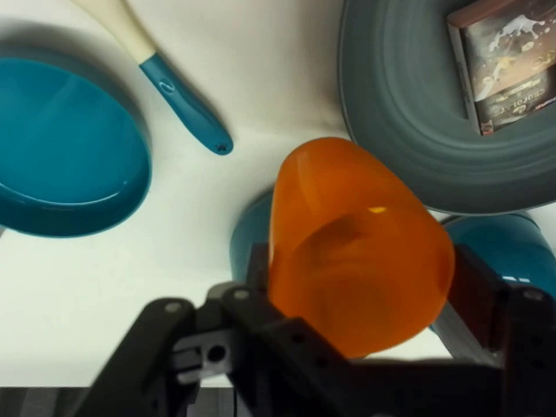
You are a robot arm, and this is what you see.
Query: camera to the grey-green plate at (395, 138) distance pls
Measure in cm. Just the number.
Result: 26.5
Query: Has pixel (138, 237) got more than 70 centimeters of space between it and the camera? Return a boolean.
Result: False
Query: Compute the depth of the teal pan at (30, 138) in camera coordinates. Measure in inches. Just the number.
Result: 9.5
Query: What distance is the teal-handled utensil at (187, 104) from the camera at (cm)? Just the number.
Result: 23.4
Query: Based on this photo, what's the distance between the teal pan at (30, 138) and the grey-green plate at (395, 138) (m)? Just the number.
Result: 0.215
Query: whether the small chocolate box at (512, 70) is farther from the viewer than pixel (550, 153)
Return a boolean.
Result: False
